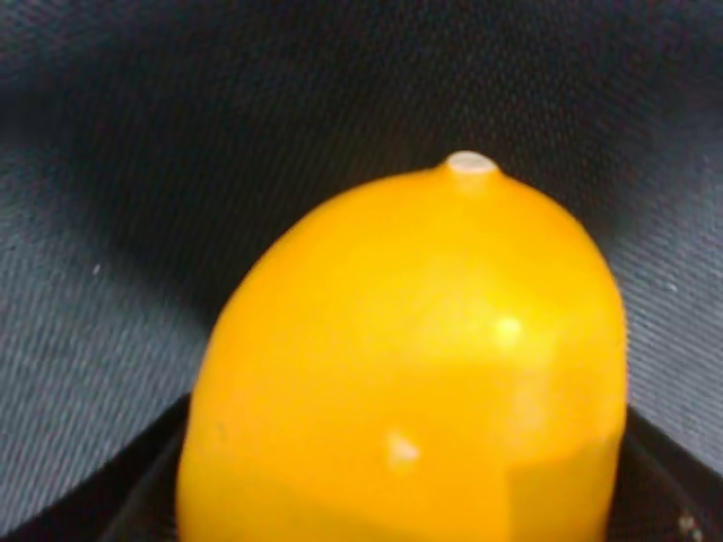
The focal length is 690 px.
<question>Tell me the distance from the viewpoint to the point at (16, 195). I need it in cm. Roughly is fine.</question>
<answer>13</answer>
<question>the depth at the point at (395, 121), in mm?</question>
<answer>128</answer>
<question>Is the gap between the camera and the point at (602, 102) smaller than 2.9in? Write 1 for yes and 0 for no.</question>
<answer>0</answer>
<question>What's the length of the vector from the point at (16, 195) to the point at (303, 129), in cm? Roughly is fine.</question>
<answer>6</answer>
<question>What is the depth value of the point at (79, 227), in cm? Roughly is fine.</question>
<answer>14</answer>
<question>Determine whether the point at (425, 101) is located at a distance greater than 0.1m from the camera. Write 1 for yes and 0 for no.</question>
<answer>1</answer>
